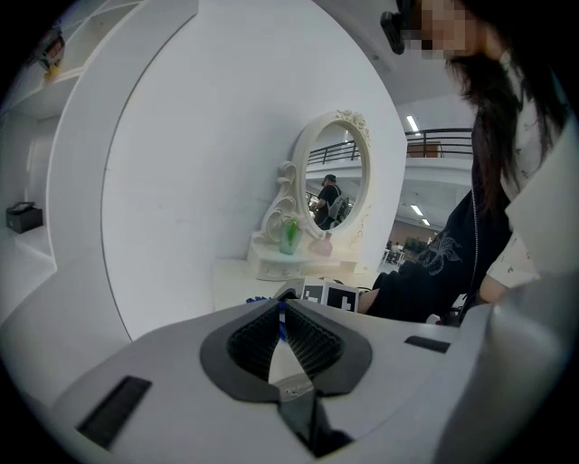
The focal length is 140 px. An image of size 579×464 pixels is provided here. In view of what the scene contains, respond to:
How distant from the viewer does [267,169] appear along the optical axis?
0.502 m

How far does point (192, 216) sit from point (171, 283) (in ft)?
0.979

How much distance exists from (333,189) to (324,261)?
366 millimetres

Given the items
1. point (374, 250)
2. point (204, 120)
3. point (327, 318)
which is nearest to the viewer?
point (327, 318)

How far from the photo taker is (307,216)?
0.577m

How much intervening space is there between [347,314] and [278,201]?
0.469m

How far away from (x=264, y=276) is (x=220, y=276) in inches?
5.59

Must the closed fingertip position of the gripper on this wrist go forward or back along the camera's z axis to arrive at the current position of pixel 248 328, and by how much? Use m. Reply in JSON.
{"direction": "back", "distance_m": 0.044}

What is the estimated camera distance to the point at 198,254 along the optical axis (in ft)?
1.529

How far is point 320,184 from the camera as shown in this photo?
61.3 centimetres

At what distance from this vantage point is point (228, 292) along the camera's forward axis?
33.6 centimetres

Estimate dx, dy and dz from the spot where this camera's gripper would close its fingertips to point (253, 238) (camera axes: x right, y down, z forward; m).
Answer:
(-0.138, -0.027, 0.393)

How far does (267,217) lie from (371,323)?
0.472m

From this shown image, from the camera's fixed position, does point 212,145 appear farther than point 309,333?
Yes

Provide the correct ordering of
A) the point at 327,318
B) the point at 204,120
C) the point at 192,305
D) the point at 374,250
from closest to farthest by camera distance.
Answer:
the point at 327,318 < the point at 204,120 < the point at 192,305 < the point at 374,250

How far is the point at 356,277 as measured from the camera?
2.208 ft

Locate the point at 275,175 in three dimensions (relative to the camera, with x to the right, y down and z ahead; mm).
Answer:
(-51, -228, 526)

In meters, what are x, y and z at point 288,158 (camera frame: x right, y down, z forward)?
(0.000, -0.305, 0.525)

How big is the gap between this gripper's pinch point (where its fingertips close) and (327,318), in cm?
4.0

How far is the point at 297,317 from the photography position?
87mm

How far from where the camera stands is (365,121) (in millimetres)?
595

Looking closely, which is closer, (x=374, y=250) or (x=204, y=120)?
(x=204, y=120)

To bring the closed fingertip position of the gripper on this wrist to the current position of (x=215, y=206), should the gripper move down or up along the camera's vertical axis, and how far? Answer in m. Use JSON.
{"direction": "up", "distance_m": 0.146}

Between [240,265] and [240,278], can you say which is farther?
[240,265]

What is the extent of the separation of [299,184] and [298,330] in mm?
506

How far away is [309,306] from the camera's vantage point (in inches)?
3.65

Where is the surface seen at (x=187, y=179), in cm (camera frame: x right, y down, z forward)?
(-34.4, -17.8, 38.9)
